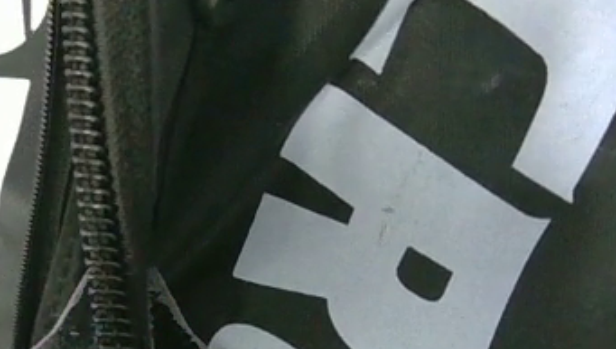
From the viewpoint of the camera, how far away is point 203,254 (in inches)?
9.55

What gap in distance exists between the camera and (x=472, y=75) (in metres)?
0.229

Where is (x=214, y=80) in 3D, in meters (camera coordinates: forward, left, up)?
(0.233, 0.028, 0.028)

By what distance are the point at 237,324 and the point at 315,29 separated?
91 mm

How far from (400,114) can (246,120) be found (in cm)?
4.4

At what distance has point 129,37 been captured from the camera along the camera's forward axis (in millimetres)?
114

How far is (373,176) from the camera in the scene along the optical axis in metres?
0.234

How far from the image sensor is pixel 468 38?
0.230 m

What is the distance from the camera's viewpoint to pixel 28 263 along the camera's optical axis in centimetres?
26.6

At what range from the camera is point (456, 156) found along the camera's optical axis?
22.9 centimetres

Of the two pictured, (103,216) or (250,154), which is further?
(250,154)

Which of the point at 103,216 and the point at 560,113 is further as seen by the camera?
the point at 560,113

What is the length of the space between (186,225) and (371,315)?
6.0 cm

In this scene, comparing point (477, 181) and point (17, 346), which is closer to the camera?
point (477, 181)

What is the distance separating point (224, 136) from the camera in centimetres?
23.8

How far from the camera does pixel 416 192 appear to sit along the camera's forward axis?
23.1cm

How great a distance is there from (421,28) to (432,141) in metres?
0.033

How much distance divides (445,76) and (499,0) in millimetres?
24

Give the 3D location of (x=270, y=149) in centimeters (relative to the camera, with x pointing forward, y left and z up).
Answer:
(24.1, 1.2, 0.8)

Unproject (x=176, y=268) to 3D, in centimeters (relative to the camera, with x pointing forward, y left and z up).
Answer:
(24.1, 4.1, -2.9)

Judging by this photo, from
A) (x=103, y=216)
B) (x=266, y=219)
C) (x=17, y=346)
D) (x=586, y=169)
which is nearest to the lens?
(x=103, y=216)

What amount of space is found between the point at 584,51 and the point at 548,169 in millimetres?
31

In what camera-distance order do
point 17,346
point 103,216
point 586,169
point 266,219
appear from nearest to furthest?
1. point 103,216
2. point 586,169
3. point 266,219
4. point 17,346
